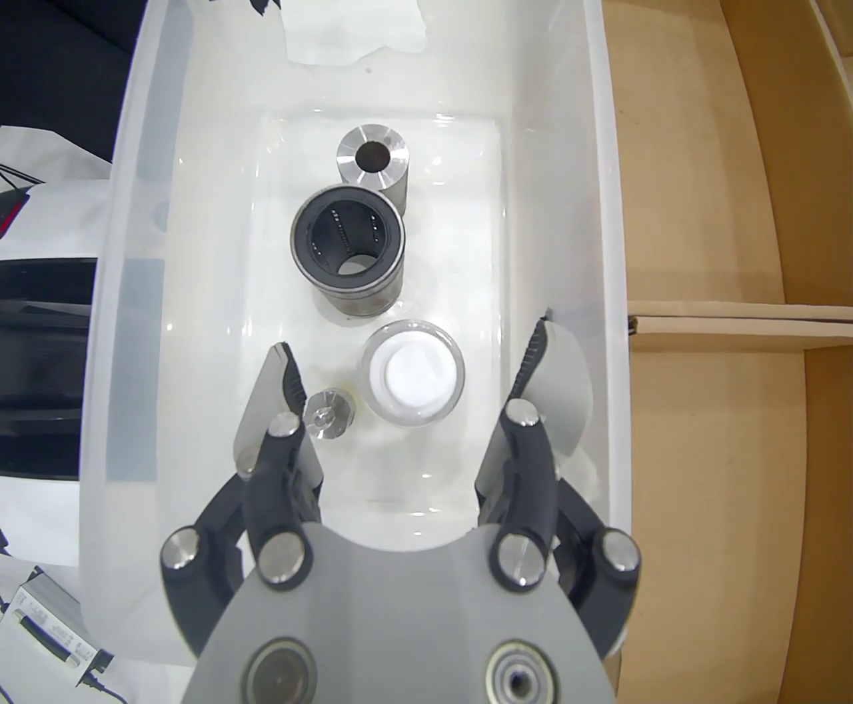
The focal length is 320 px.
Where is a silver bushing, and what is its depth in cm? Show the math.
Location: (372, 164)
Opposite edges: (342, 140), (407, 178)
Apparent size = √((407 − 342)² + (178 − 140)²) = 75 px
Actual size ≈ 4.0 cm
Depth = focal length × actual size ÷ apparent size = 320 × 4.0 ÷ 75 = 17.1 cm
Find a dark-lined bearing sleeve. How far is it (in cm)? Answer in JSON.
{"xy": [348, 250], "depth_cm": 19.8}
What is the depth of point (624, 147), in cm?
22.3
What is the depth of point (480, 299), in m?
0.213
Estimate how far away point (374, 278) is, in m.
0.140
